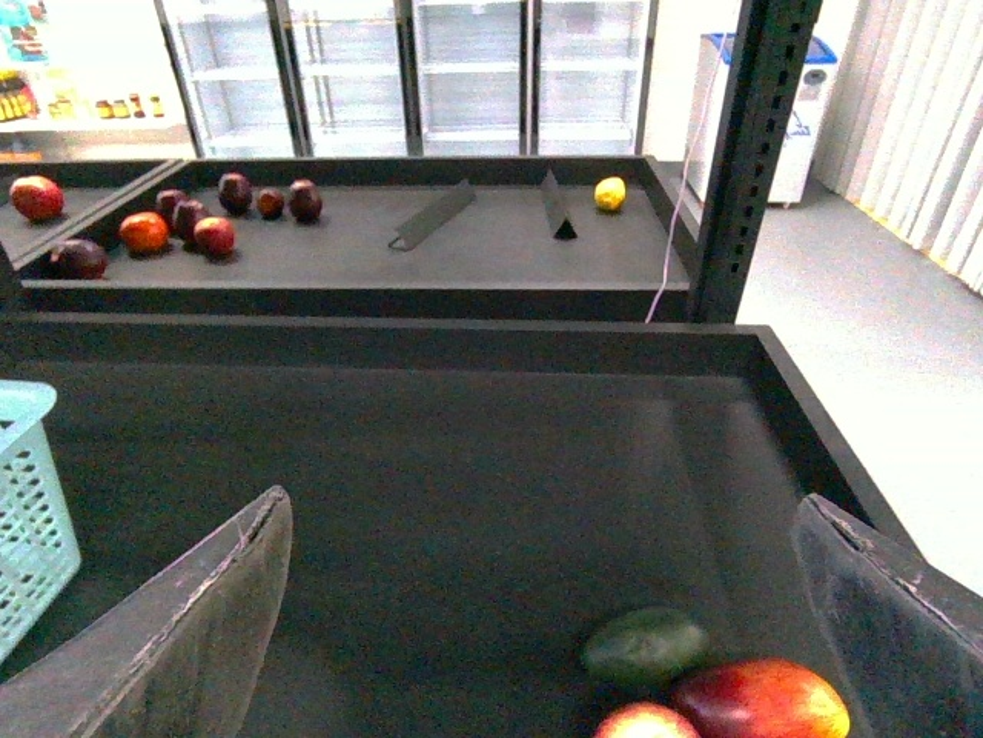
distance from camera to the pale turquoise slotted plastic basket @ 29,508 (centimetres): 50.4
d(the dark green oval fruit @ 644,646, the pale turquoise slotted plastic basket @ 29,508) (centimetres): 51.3
